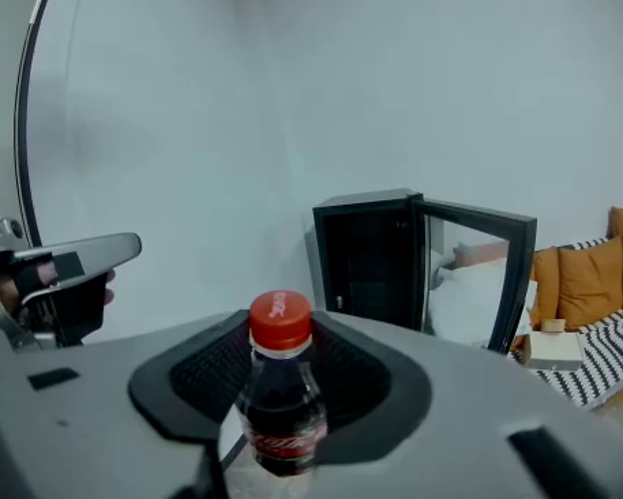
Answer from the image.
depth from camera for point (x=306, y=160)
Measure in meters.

0.997 m.

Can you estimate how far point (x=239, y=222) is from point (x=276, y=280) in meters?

0.376 m.

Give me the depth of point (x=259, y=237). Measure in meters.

0.947 m.

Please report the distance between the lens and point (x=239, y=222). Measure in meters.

0.819 m.

